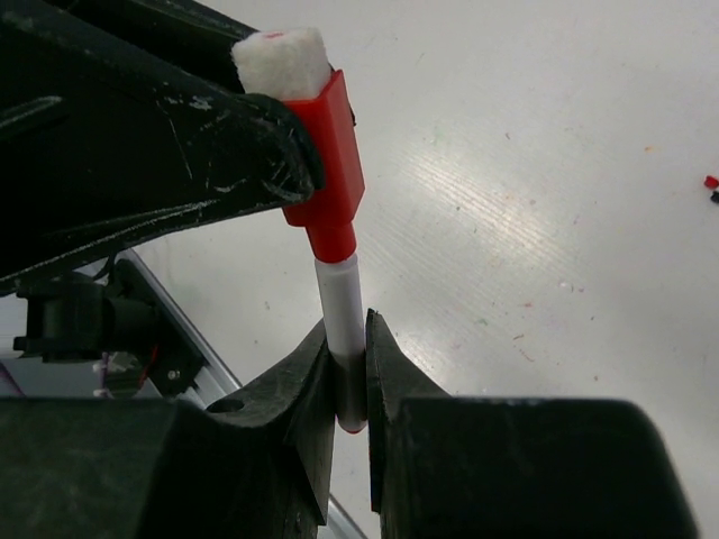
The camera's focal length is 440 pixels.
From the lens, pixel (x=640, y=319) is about 0.325 meters away.
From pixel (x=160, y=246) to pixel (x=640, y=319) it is 0.529 meters.
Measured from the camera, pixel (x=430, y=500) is 0.030 meters away.
